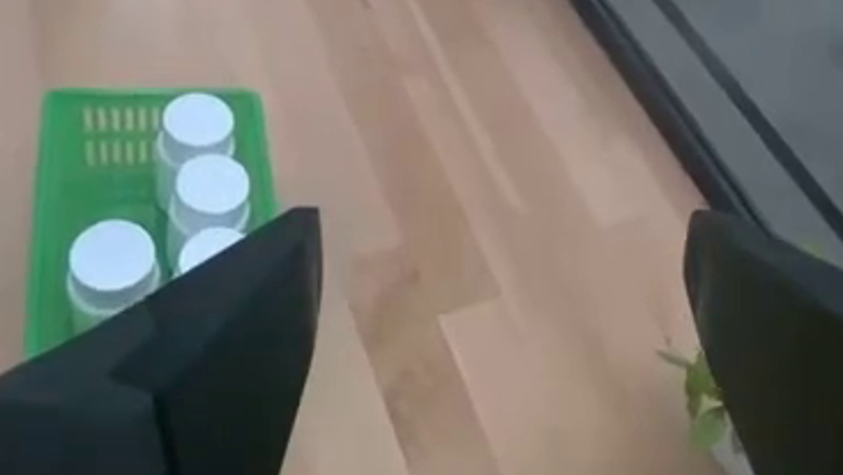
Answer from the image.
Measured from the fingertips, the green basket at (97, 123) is 0.367 m away.
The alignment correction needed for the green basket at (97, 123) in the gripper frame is 0.197 m left and 0.084 m down.
